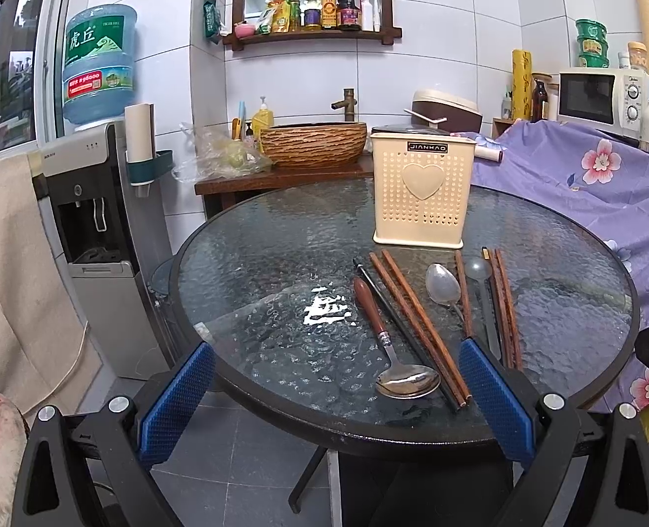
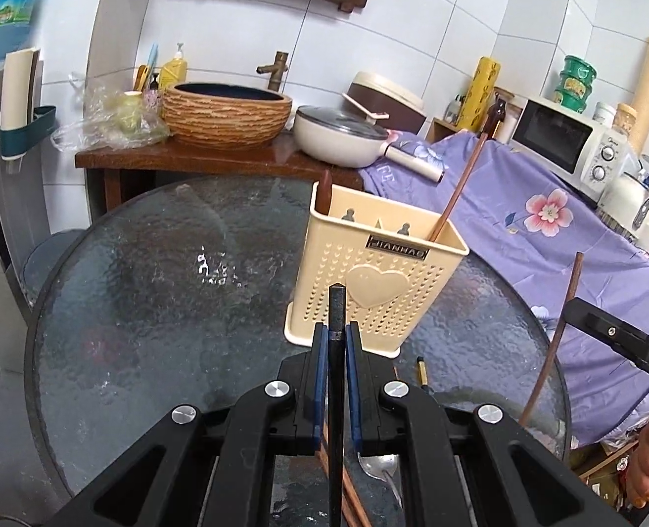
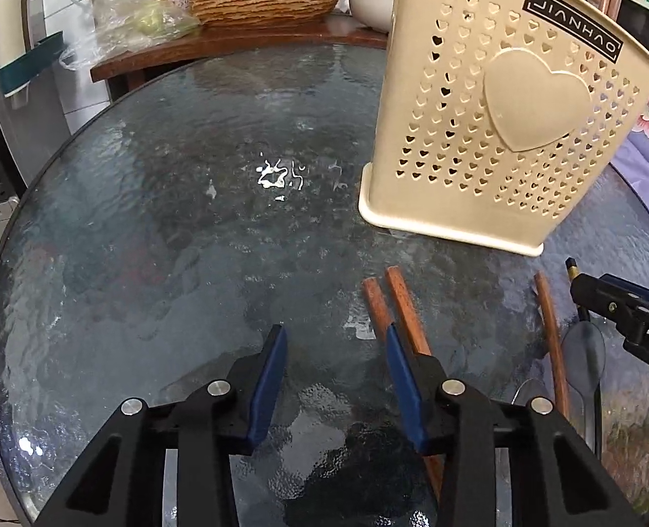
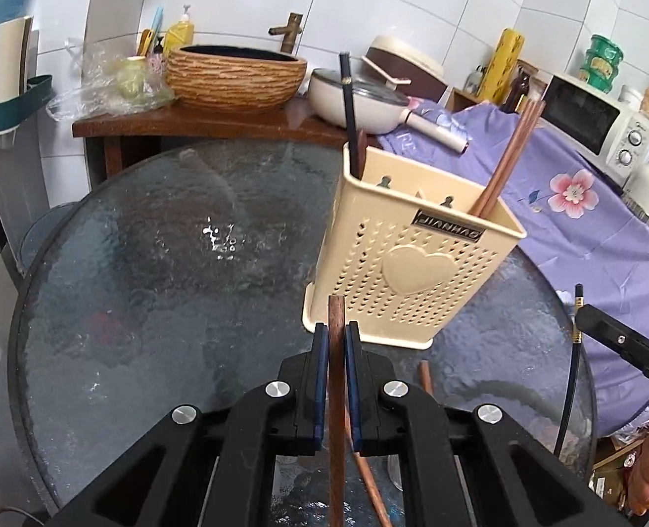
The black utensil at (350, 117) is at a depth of 19.0 cm.
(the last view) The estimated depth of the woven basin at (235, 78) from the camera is 55.7 cm.
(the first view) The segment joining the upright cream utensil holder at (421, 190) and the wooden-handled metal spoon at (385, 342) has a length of 22.7 cm.
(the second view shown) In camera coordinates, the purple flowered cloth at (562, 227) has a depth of 66.4 cm.
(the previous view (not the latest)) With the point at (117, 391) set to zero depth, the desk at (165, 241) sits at 5.2 cm.
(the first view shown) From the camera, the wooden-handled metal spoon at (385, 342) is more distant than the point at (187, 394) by 16.1 cm.
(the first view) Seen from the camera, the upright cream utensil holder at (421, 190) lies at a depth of 38.3 cm.
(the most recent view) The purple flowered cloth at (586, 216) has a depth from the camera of 58.2 cm.
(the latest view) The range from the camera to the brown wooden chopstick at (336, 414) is 11.2 cm.
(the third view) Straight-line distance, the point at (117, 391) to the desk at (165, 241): 9.0 cm.
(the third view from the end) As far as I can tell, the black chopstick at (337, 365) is 11.4 cm from the camera.
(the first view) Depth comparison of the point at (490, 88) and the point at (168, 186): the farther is the point at (490, 88).
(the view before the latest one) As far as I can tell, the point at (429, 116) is 11.6 cm from the camera.
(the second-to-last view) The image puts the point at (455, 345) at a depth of 13.6 cm.
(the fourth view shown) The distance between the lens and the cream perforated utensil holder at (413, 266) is 21.1 cm.
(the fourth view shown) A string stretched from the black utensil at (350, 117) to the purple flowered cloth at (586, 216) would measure 78.9 cm.
